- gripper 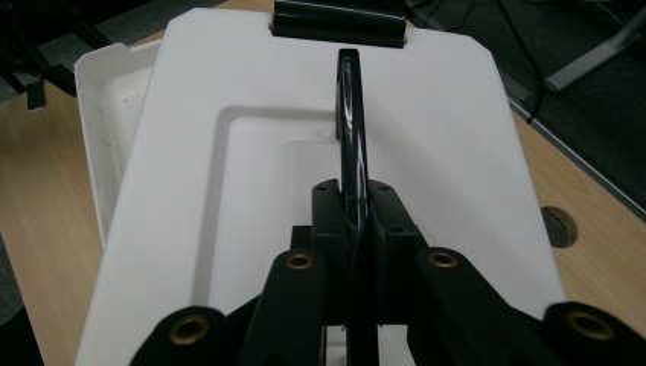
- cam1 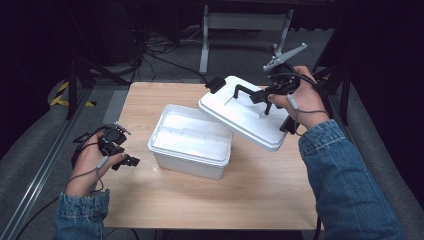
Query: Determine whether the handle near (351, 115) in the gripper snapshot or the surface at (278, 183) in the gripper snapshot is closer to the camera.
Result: Going with the handle near (351, 115) in the gripper snapshot.
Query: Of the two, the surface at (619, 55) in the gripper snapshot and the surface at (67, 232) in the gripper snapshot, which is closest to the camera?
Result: the surface at (67, 232) in the gripper snapshot
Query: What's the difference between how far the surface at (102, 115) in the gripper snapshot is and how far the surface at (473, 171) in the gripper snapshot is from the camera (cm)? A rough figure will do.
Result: Close to 24 cm.
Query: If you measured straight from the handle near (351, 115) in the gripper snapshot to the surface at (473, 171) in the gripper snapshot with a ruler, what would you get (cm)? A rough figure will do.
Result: Around 8 cm, point to point.
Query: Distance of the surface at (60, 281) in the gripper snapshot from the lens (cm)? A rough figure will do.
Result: 35 cm.
